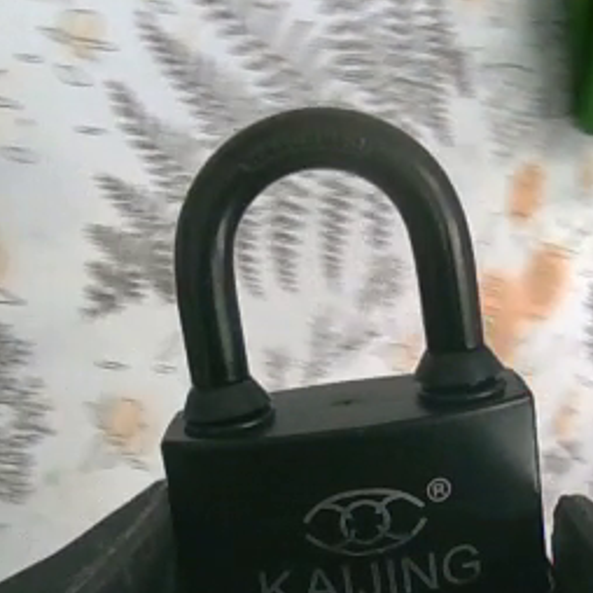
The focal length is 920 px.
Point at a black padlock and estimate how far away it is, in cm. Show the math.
Position in the image: (367, 589)
Edge pixels: (162, 445), (530, 399)
Span in pixels = sqrt((530 - 162)^2 + (445 - 399)^2) = 371 px
Actual span ≈ 5.0 cm
Depth = focal length * actual span / span in pixels = 920 * 5.0 / 371 = 12.4 cm
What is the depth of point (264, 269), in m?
0.253
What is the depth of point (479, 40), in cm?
30.2
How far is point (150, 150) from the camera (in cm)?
21.8
